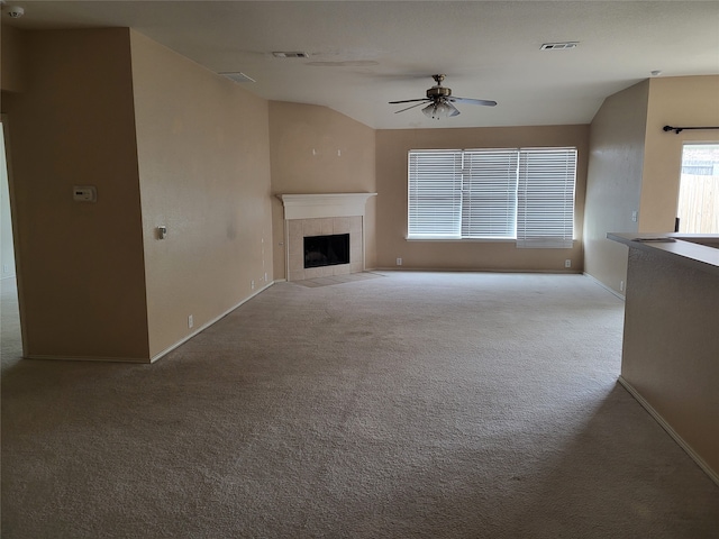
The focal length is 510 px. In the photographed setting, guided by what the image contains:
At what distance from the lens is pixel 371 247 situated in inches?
348

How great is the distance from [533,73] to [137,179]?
4.15 m

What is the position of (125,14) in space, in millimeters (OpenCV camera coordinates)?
(-1605, -1752, 3480)

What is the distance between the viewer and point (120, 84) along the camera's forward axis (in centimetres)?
386

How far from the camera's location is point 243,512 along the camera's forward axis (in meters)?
2.26

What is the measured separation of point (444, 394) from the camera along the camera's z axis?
3525mm

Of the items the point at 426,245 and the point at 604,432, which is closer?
the point at 604,432

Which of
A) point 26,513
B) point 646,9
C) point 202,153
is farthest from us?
point 202,153

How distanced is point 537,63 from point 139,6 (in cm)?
362

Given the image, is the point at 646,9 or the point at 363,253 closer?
the point at 646,9

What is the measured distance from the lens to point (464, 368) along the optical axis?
402cm

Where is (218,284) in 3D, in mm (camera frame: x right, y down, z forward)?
(-1526, 164, 5496)

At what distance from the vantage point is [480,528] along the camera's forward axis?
215cm

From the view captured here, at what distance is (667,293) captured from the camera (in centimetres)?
305

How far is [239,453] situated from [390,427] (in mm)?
885

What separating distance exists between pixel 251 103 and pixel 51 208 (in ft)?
10.1

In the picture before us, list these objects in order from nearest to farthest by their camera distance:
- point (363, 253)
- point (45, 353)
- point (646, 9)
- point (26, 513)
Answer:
point (26, 513), point (646, 9), point (45, 353), point (363, 253)

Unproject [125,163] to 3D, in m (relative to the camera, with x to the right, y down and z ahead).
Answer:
(-1.82, -0.83, 3.95)

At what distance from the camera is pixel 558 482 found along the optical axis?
8.11 feet

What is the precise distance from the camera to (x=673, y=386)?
115 inches

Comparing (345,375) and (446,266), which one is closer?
(345,375)

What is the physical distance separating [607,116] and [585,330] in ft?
12.1

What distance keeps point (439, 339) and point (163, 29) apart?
346 cm
